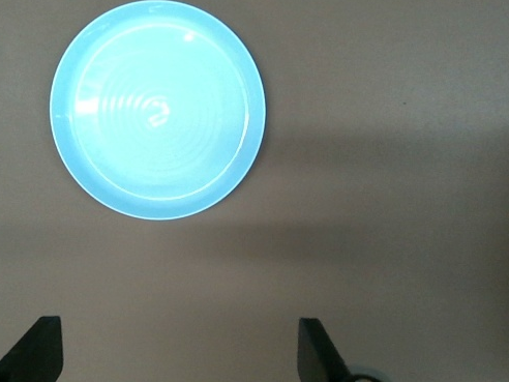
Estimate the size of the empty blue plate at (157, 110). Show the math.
True size ≈ 18.6 cm
Opposite edges: (136, 2), (179, 218)
Size in pixels = √((179 - 136)² + (218 - 2)²) = 220 px
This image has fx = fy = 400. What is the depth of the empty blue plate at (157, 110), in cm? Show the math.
Depth = focal length · true size / size in pixels = 400 · 18.6 / 220 = 33.8 cm
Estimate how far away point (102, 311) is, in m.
0.392
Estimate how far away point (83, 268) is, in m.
0.386
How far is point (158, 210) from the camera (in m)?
0.364
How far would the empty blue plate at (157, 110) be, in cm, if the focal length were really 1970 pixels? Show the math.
Depth = focal length · true size / size in pixels = 1970 · 18.6 / 220 = 166.6 cm
